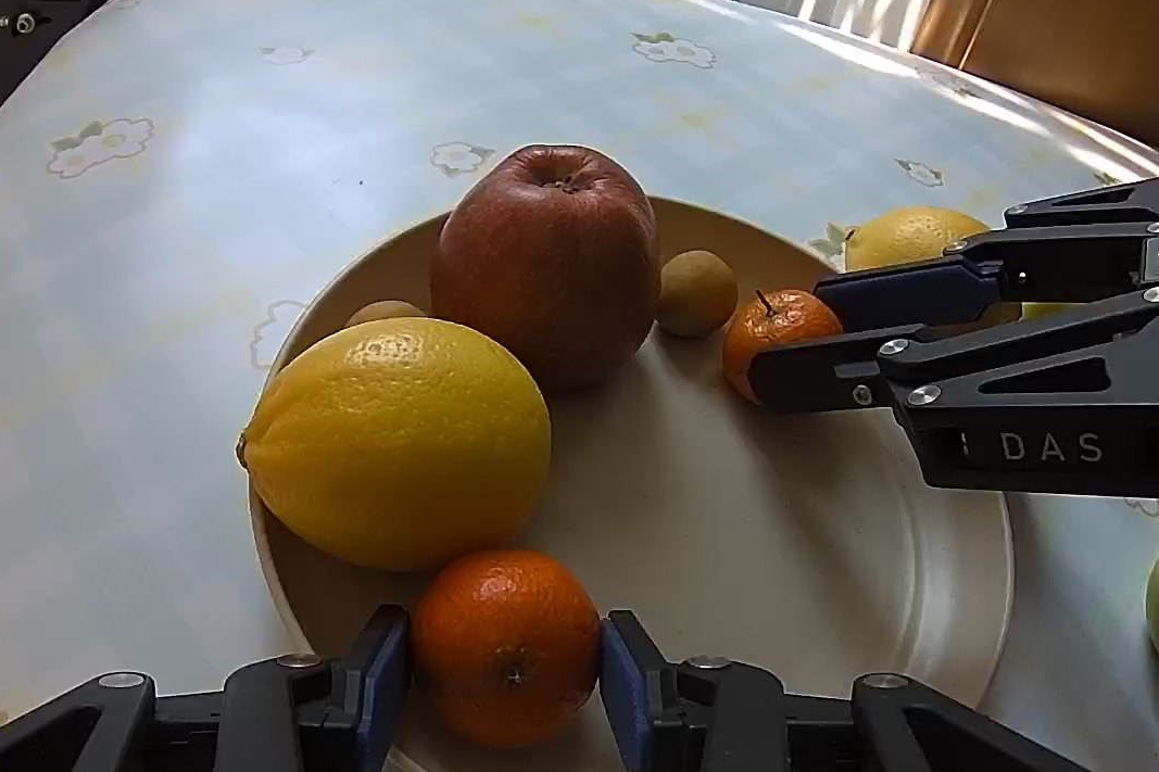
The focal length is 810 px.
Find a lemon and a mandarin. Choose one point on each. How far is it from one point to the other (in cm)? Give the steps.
Lemon: pixel (399, 444), depth ≈ 15.6 cm
Mandarin: pixel (507, 645), depth ≈ 14.0 cm
Difference across the image ≈ 4.1 cm
Depth difference = 15.6 - 14.0 = 1.6 cm
Total distance = √(difference across the image² + depth difference²) = √(4.1² + 1.6²) = 4.4 cm
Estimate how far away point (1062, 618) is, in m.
0.210
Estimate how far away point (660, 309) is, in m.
0.241
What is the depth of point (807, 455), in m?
0.228
